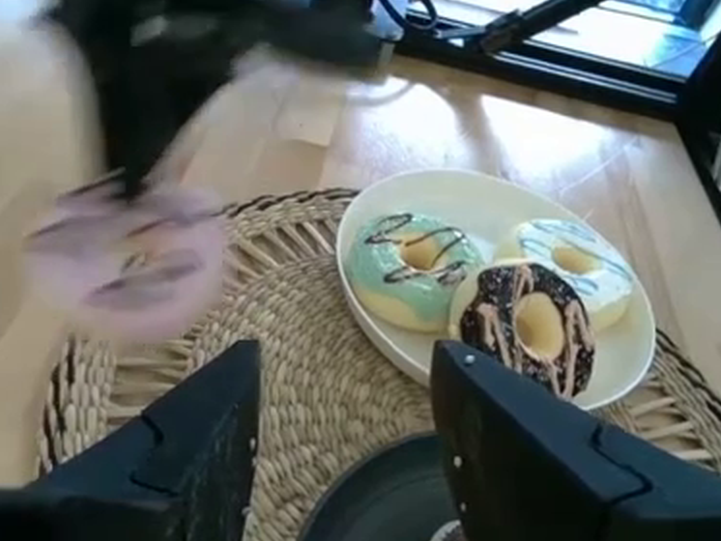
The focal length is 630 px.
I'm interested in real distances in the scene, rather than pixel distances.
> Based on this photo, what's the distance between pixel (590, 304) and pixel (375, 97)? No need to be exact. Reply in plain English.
The distance is about 0.29 m.
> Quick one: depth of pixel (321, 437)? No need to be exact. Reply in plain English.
Pixel (321, 437) sits about 0.31 m away.
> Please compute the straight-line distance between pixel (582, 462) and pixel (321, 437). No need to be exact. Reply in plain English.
About 0.26 m apart.
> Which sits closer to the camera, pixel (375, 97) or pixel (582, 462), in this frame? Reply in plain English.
Pixel (582, 462) is closer.
